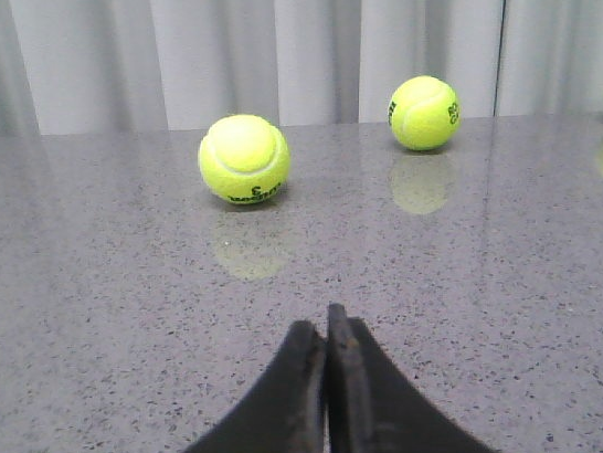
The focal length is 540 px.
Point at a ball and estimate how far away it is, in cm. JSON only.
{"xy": [243, 151], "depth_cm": 40.5}
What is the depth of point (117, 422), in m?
0.223
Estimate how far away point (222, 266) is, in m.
0.345
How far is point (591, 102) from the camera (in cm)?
65.3
